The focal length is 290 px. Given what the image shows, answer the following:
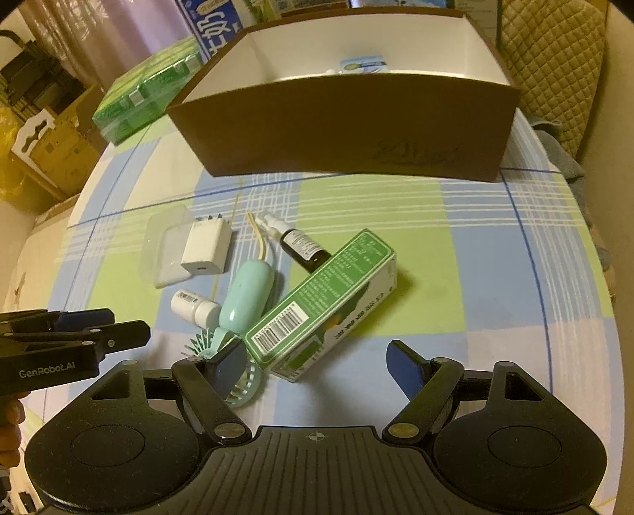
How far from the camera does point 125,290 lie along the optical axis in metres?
0.308

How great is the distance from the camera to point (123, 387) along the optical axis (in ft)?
0.233

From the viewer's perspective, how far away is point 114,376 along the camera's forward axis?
0.232 ft

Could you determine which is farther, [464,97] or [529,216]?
[529,216]

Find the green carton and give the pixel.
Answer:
(321,304)

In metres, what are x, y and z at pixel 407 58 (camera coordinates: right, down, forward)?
(0.139, -0.331, 0.351)

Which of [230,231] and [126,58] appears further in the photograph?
[126,58]

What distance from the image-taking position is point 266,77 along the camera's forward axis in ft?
1.419

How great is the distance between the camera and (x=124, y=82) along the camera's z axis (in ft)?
1.514

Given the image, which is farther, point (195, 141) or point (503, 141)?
point (195, 141)

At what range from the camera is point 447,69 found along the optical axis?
34.5 cm

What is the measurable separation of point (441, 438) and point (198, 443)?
5.2cm

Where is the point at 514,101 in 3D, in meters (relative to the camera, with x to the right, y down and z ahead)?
(0.156, -0.137, 0.166)

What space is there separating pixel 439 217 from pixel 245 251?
0.191 metres

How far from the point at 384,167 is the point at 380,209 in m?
0.048

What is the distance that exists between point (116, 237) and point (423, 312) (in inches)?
16.06

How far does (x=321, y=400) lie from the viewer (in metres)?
0.210

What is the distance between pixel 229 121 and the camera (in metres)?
0.260
